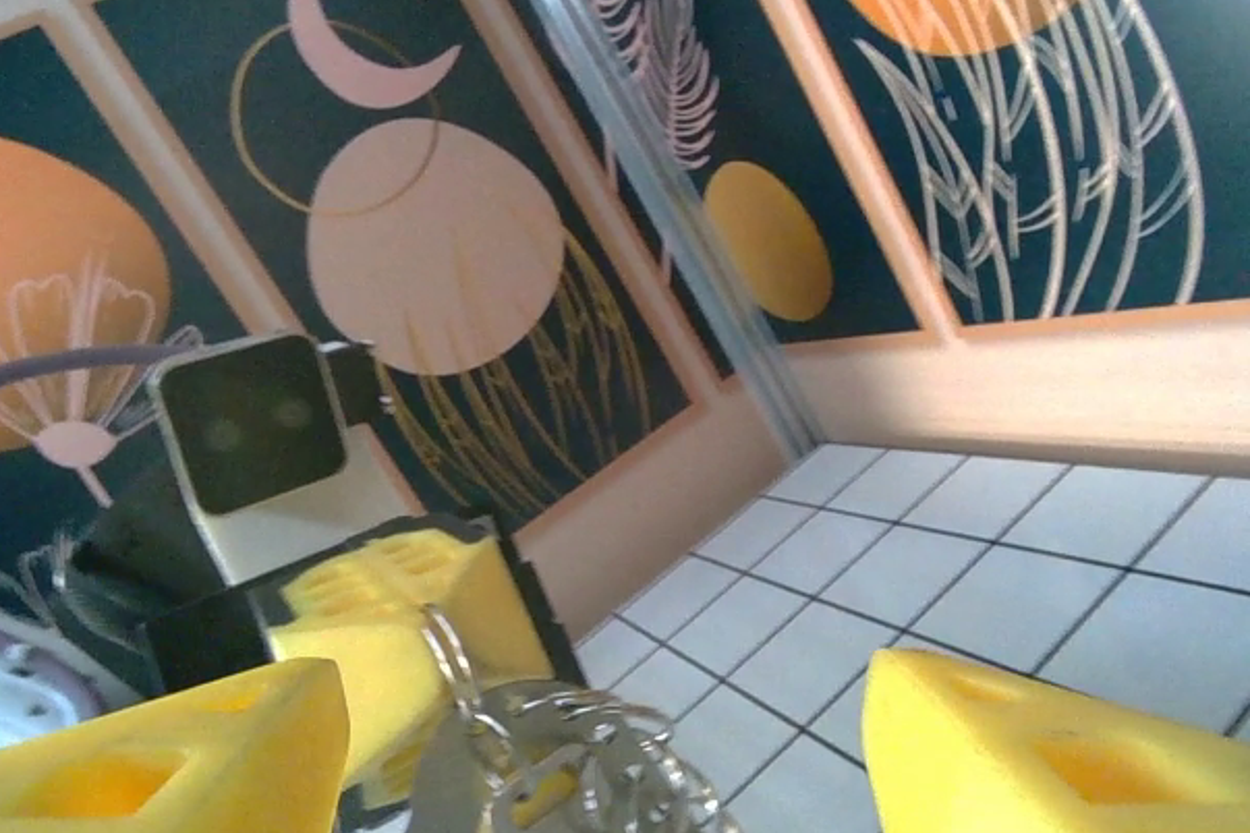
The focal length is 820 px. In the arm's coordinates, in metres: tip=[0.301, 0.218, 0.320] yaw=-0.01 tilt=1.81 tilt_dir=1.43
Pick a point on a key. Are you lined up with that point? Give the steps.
Key: at (542, 796)
Going straight down, the gripper lands: below the image
Gap right in the image ≈ -0.030 m
Gap up in the image ≈ 0.041 m
Image right, in the arm's axes = (cos(yaw), sin(yaw)) = (cos(-0.01), sin(-0.01)) = (1.000, -0.010)
Image up, in the arm's axes = (-sin(yaw), cos(yaw)) = (0.010, 1.000)
Move = gap right * image right + gap up * image up = -0.030 * (1.000, -0.010) + 0.041 * (0.010, 1.000) = (-0.030, 0.041) m
Target = tip + move = (0.301, 0.218) + (-0.030, 0.041) = (0.271, 0.259) m
Distance to move = sqrt((-0.030)^2 + 0.041^2) = 0.051 m
Lined up (within 0.02 m)? 0.051 >= 0.02, so no
